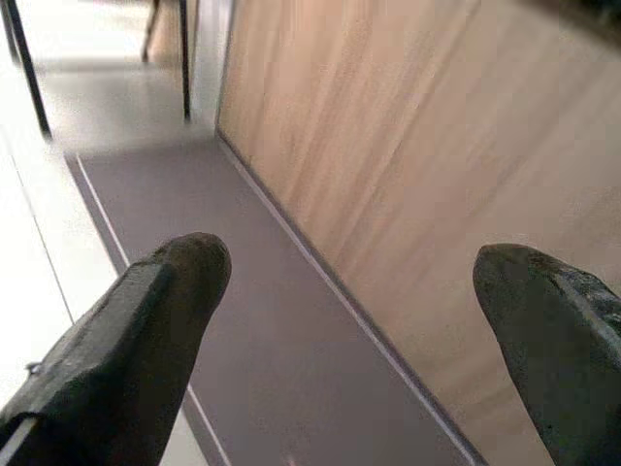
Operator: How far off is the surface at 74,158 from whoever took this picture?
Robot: 104.9 centimetres.
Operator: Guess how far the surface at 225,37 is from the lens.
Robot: 111.1 centimetres.
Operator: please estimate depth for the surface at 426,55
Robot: 68.5 centimetres.
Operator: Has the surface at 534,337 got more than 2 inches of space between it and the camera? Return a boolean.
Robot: True
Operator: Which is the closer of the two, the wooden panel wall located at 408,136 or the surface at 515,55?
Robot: The surface at 515,55.
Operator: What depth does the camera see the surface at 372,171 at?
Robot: 86.7 centimetres.
